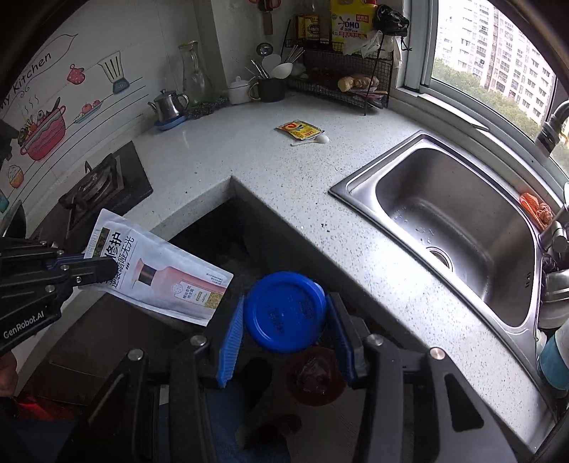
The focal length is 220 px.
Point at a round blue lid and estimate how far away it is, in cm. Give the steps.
Pixel: (284, 311)
Edges: (244, 306), (324, 318)
Apparent size = sqrt((324 - 244)^2 + (318 - 306)^2) = 81 px
True size: about 4.0 cm
Distance = focal length * true size / apparent size = 220 * 4.0 / 81 = 10.9 cm
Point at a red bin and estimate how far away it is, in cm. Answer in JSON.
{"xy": [314, 381], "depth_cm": 75.4}
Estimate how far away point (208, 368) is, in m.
0.06
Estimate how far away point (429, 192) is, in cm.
51.4
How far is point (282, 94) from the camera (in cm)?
57.5
